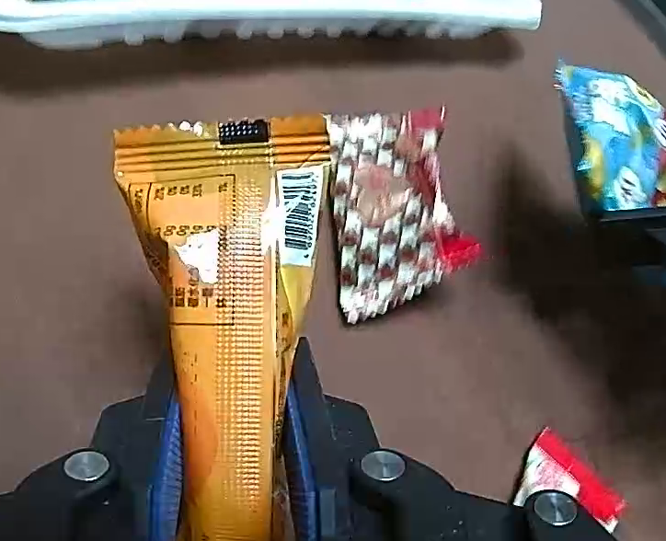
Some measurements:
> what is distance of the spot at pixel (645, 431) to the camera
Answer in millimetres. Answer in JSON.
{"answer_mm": 211}
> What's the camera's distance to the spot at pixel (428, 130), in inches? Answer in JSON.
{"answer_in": 8}
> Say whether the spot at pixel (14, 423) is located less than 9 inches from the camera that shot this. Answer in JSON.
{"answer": true}
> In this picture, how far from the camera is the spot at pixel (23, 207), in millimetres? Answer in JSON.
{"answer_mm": 158}
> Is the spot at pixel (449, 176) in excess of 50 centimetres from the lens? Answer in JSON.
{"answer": false}
